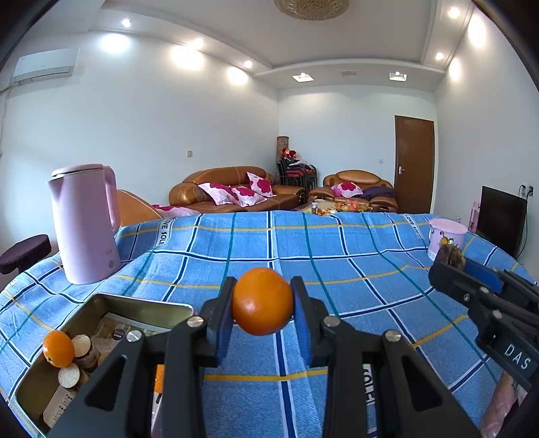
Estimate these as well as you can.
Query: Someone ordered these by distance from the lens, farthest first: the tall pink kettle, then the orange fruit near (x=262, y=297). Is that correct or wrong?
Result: Correct.
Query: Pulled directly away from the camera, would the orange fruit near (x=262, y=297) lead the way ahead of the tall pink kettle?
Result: No.
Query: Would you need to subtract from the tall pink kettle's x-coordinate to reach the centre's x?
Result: No.
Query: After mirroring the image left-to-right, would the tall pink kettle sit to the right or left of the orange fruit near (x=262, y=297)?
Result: Right.
